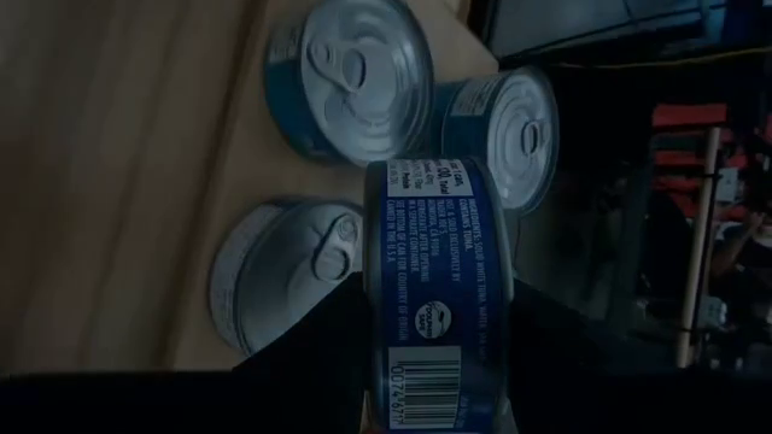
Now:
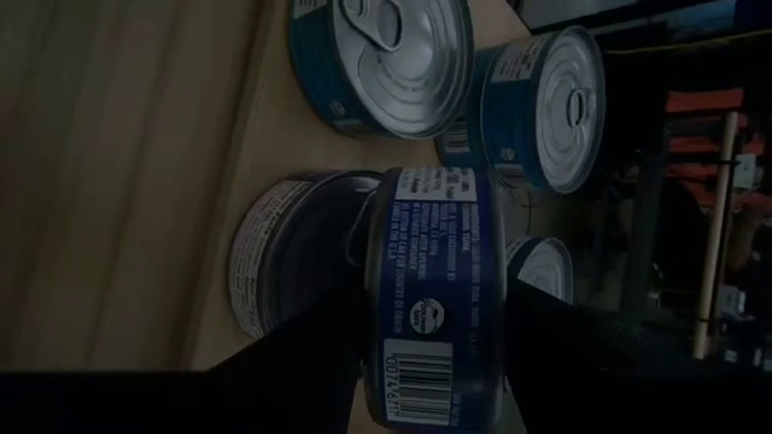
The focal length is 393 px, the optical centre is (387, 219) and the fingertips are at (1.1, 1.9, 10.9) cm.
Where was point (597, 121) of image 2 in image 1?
[553, 147]
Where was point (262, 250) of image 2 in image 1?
[239, 266]
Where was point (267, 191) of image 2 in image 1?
[245, 215]
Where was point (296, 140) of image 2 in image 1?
[272, 168]
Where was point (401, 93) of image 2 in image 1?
[364, 129]
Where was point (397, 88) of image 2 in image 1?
[361, 125]
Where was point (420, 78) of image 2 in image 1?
[383, 114]
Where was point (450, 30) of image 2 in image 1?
[411, 71]
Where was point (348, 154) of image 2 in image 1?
[319, 179]
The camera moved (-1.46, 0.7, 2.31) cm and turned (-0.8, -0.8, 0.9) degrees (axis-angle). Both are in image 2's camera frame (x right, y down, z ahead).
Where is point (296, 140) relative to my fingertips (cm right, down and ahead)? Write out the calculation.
In image 1: (272, 168)
Lens distortion: small
Corrected for the turn = (272, 168) rotated by (0.8, 0.8, -0.9) degrees = (277, 164)
Shift in y = 164 - 140 = 24 px
Pixels from centre = 164 - 219 = -55 px
Depth = (focal length · move down - pixels from centre · move ahead) / shift = (393 · 0.7 - (-55) · 2.31) / 24 = (275.1 - (-127.05)) / 24 = 402.15 / 24 = 16.8 cm
Right of the camera = (x - centre x) · depth / focal length = (296 - 387) · 16.8 / 393 = -3.9 cm
Down from the camera = (y - centre y) · depth / focal length = (140 - 219) · 16.8 / 393 = -3.4 cm
Offset = (right, down, depth) - fingertips = (-3.9, -3.4, 16.8) - (1.1, 1.9, 10.9) = (-5.0, -5.3, 5.9) cm
Between the fingers? no
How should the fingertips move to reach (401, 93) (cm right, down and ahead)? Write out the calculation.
In image 1: (364, 129)
Lens distortion: small
Corrected for the turn = (364, 129) rotated by (0.8, 0.8, -0.9) degrees = (368, 124)
Shift in x = 368 - 401 = -33 px
Pixels from centre = 368 - 387 = -19 px
Depth = (focal length · move right - pixels from centre · move ahead) / shift = (393 · (-1.46) - (-19) · 2.31) / (-33) = (-573.78 - (-43.89)) / (-33) = -529.89 / (-33) = 16.1 cm
Right of the camera = (x - centre x) · depth / focal length = (401 - 387) · 16.1 / 393 = 0.6 cm
Down from the camera = (y - centre y) · depth / focal length = (93 - 219) · 16.1 / 393 = -5.2 cm
Offset = (right, down, depth) - fingertips = (0.6, -5.2, 16.1) - (1.1, 1.9, 10.9) = (-0.5, -7.1, 5.2) cm
Between the fingers? no
